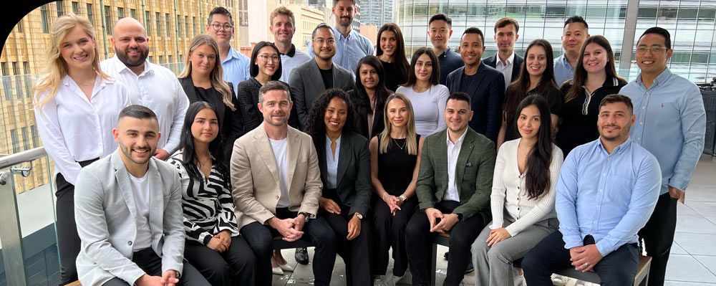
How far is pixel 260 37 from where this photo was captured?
4508mm

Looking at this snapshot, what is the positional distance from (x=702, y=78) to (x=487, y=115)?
7.82 meters

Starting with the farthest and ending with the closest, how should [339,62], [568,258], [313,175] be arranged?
[339,62] > [313,175] > [568,258]

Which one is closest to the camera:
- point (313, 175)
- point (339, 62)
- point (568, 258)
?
point (568, 258)

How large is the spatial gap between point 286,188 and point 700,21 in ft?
35.2

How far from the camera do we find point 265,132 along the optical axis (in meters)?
3.17

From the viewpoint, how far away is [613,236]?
2602 mm

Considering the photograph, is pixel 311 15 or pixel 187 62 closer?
pixel 187 62

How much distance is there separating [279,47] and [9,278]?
2726 mm

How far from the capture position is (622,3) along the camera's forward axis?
6875 millimetres

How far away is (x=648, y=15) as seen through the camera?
7.00m

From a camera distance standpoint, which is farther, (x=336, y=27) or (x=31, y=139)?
(x=336, y=27)

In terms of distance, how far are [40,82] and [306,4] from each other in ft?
10.7

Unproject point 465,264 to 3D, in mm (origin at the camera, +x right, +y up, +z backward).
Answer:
(692, -786, -3004)

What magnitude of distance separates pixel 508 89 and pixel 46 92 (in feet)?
10.4

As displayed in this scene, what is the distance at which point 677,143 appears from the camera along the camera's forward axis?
295 cm

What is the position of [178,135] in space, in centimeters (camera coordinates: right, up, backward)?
(-122, 5, -315)

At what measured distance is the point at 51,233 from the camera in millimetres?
3271

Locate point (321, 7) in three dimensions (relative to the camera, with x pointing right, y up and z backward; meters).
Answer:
(-0.41, 1.52, -5.21)

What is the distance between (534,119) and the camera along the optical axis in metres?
2.98

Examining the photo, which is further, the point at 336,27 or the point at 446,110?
the point at 336,27

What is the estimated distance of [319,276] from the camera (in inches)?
122

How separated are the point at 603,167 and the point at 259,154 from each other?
214 cm
